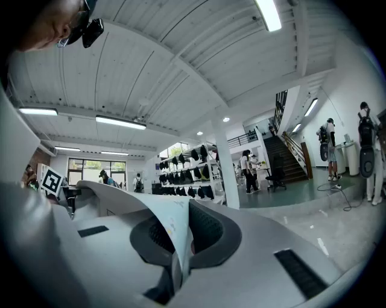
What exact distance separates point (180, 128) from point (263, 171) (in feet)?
11.23

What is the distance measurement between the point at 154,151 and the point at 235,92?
4.14 m

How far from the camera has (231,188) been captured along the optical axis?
1.87 m

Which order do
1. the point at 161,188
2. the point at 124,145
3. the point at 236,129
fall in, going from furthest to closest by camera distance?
the point at 236,129 → the point at 124,145 → the point at 161,188

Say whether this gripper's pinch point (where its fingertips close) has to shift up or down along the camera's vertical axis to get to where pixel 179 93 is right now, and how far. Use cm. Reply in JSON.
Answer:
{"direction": "up", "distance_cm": 133.3}

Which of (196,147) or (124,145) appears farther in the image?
(124,145)

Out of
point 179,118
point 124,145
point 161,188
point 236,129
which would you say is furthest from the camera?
point 236,129

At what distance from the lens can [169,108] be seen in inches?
81.89

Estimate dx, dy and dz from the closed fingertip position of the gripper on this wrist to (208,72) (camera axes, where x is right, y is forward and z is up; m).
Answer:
(0.295, 1.161, 1.503)

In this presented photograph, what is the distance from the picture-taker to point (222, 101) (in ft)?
6.05

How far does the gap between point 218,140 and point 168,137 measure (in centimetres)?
219.3

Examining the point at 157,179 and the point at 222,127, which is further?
the point at 157,179

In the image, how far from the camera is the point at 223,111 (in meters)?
2.15

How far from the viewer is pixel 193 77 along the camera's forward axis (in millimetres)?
1212

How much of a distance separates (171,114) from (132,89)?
1.17m

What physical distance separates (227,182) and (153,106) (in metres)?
2.44

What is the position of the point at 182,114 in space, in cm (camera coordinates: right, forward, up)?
(-25.9, 235.8, 111.6)

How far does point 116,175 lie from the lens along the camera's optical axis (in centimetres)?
424.1

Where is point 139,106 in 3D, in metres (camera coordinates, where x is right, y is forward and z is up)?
(-1.188, 1.795, 1.108)

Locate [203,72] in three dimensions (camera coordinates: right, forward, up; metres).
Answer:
(0.203, 1.274, 1.434)

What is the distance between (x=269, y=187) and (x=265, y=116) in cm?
662.4

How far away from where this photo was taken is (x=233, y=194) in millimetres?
1831

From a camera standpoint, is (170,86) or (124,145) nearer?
(170,86)

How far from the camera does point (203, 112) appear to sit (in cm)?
242.0

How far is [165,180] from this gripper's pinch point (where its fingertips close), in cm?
284.9

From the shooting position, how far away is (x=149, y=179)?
5.18 metres

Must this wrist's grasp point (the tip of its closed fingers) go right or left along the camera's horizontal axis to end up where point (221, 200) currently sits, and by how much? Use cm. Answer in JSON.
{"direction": "right", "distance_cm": 65.3}
